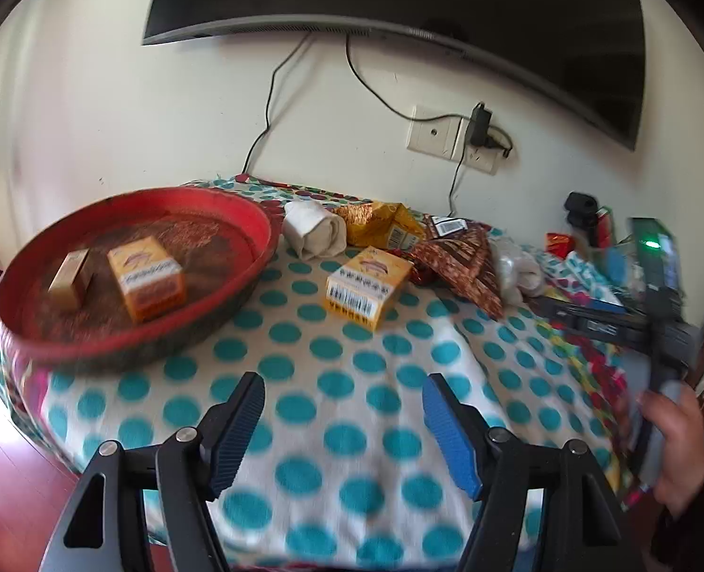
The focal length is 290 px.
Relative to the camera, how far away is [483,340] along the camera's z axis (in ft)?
0.82

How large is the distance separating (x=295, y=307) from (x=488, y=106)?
0.49 metres

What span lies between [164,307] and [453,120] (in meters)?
0.52

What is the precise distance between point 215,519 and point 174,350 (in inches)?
4.49

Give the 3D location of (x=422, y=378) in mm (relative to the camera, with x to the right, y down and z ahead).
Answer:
(52, 67, 199)

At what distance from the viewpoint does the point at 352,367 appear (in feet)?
0.65

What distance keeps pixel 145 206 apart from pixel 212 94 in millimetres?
276

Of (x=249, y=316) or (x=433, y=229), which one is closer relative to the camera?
(x=249, y=316)

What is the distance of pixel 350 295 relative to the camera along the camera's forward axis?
0.23 metres

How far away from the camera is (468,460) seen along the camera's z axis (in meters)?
0.07

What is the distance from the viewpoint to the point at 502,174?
19.04 inches

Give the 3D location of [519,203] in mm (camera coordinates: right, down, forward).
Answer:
(346, -172, 510)

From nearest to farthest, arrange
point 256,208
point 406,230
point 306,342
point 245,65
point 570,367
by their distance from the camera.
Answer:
1. point 306,342
2. point 570,367
3. point 256,208
4. point 406,230
5. point 245,65

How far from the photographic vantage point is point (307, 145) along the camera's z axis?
1.598 ft

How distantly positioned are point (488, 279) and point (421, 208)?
0.30 metres

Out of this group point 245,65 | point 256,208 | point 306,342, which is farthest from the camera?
point 245,65

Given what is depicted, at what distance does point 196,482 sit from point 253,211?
0.31 m

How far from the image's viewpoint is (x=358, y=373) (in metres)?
0.19

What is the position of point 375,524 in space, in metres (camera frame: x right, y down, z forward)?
(0.013, 0.118, 0.108)

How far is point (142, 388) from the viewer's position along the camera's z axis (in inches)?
5.55

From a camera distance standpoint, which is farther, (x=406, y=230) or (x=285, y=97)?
(x=285, y=97)

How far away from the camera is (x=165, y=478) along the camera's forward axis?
0.159 feet

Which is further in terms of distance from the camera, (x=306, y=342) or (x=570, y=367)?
(x=570, y=367)
